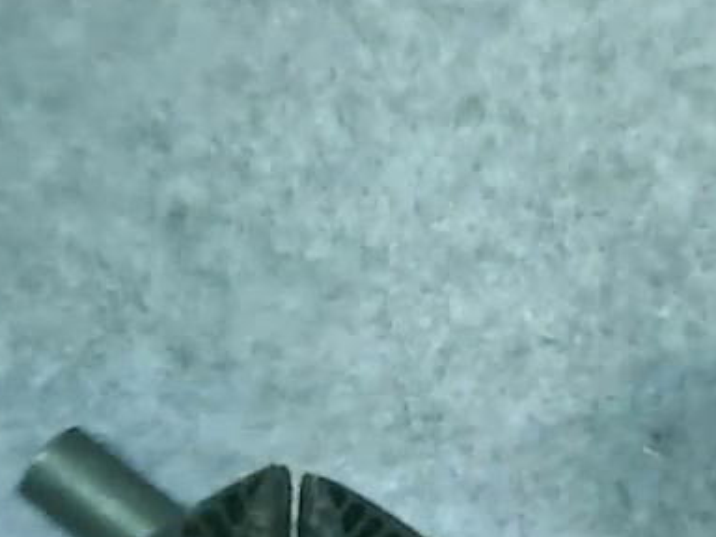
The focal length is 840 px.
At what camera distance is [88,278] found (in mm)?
172

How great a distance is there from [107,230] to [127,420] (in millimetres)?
39

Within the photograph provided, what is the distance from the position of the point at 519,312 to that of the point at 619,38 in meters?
0.055

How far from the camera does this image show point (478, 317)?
0.536 feet

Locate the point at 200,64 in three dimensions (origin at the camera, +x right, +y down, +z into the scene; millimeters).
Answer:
(-32, -41, 173)

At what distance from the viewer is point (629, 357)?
16.0cm

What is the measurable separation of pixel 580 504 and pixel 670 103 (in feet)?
0.256

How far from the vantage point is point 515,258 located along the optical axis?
0.164 m

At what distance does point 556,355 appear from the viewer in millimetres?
161

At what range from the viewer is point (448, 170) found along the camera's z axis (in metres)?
0.166

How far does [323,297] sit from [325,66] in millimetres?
46

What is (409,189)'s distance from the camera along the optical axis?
0.546 feet

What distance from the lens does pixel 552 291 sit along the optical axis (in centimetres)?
16.2

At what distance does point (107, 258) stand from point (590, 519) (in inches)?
4.29

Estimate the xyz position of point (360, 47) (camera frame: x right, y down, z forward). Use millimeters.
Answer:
(1, -43, 169)

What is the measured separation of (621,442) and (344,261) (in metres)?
0.064

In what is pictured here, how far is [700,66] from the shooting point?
162 millimetres

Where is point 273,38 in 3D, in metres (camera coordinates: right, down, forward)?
(-0.017, -0.046, 0.171)
